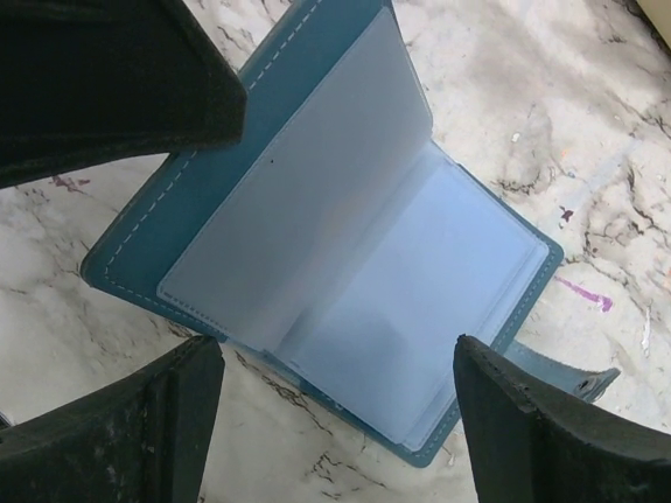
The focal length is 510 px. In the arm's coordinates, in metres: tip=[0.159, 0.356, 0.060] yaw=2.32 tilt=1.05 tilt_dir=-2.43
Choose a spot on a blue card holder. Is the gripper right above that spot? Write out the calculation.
Blue card holder: at (314, 242)
Spot straight below the gripper: (332, 352)
Offset right in the image ≈ -0.006 m
Offset up in the image ≈ 0.033 m
Image right, in the arm's axes = (cos(yaw), sin(yaw)) = (cos(2.32), sin(2.32)) = (-0.681, 0.732)
Image up, in the arm's axes = (-sin(yaw), cos(yaw)) = (-0.732, -0.681)
Move = offset right × image right + offset up × image up = -0.006 × (-0.681, 0.732) + 0.033 × (-0.732, -0.681) = (-0.020, -0.027) m
New position = tip + move = (0.159, 0.356) + (-0.020, -0.027) = (0.139, 0.329) m
Distance to move = √((-0.020)² + (-0.027)²) = 0.034 m
Lined up (within 0.02 m)? 0.034 ≥ 0.02, so no
